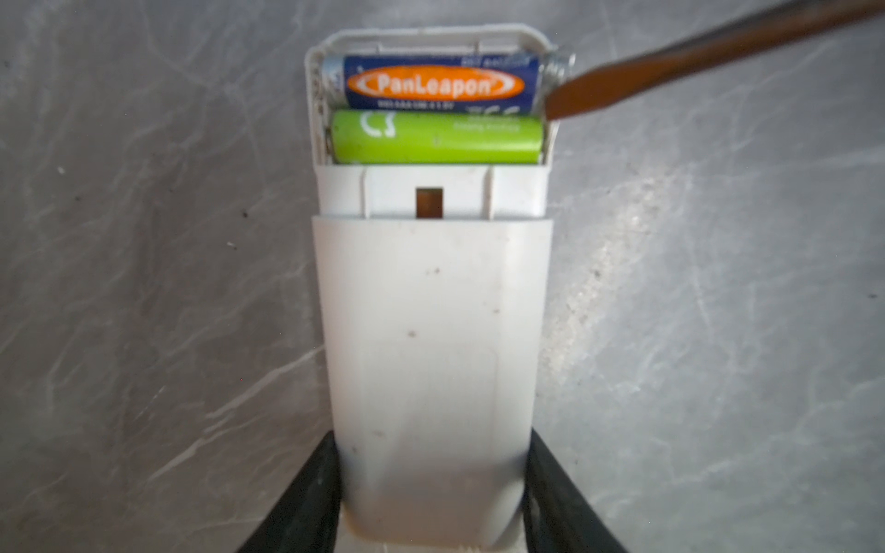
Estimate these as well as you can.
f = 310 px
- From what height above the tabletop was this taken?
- 8.3 centimeters.
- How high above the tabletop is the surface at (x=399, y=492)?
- 1.8 centimeters.
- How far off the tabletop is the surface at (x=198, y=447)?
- 0.0 centimeters.
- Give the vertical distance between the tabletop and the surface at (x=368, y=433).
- 1.8 centimeters.
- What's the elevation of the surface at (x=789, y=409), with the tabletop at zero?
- 0.0 centimeters.
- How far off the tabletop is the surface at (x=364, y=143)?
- 1.5 centimeters.
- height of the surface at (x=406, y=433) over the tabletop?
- 1.8 centimeters.
